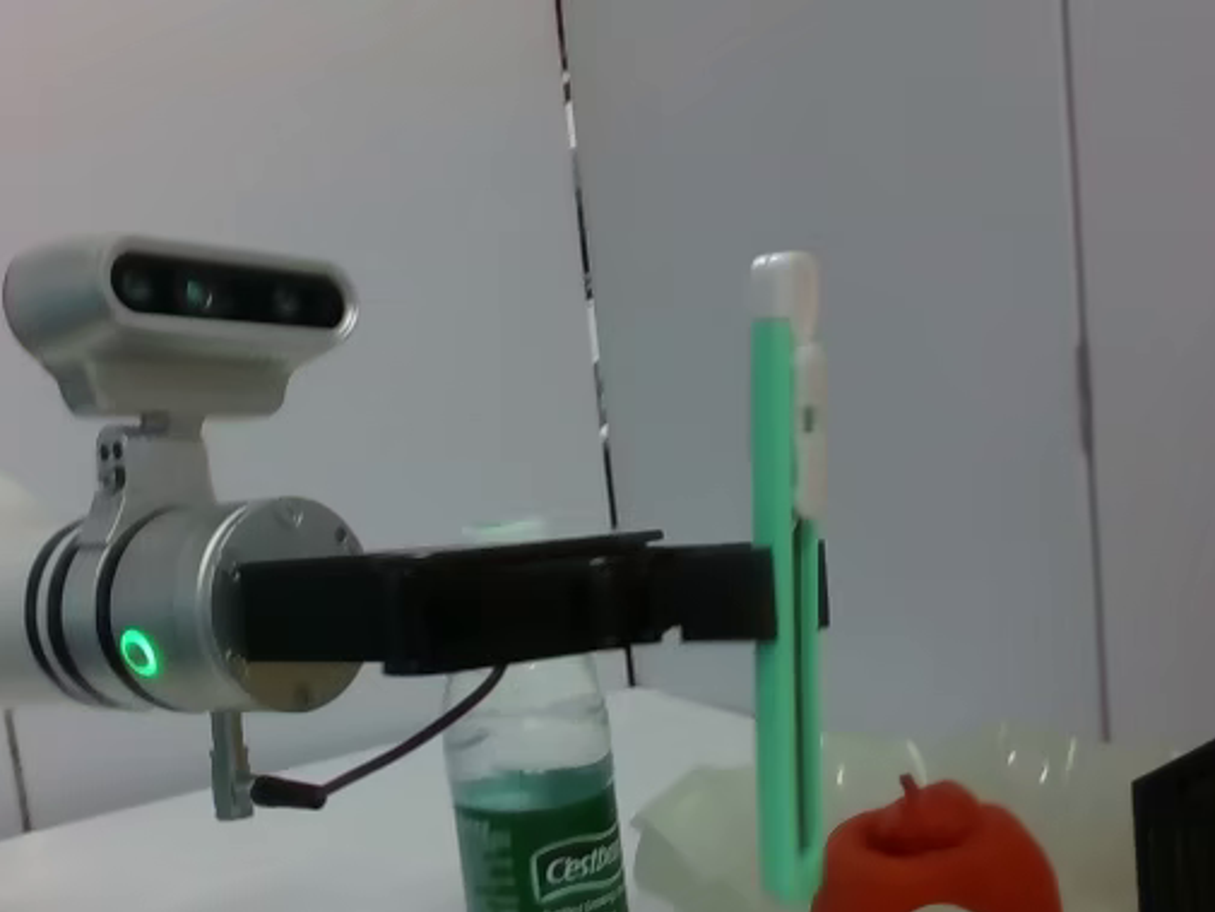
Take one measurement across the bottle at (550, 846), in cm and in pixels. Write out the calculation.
Actual span: about 5.6 cm
Edge pixels: (463, 858), (619, 838)
Apparent span = sqrt((619 - 463)^2 + (858 - 838)^2) = 157 px
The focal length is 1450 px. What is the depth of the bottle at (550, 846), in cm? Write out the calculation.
Depth = focal length * actual span / apparent span = 1450 * 5.6 / 157 = 51.7 cm
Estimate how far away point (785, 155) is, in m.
0.797
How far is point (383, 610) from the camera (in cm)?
33.8
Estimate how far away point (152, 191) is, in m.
0.886
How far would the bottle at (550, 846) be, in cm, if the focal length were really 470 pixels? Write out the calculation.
Depth = focal length * actual span / apparent span = 470 * 5.6 / 157 = 16.8 cm
